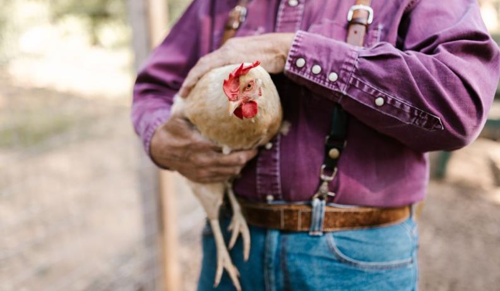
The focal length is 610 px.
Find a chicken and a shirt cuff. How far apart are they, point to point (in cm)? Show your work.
Chicken: at (233, 131), depth ≈ 86.7 cm
Shirt cuff: at (321, 63), depth ≈ 81.6 cm
Offset across the image ≈ 15.0 cm
Depth offset = 86.7 − 81.6 = 5.1 cm
Total distance = √(offset across the image² + depth offset²) = √(15.0² + 5.1²) = 15.8 cm
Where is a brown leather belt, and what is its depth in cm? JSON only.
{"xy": [330, 221], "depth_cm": 89.8}
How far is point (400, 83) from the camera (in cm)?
78.5
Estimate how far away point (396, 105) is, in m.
0.795
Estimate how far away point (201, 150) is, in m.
0.921
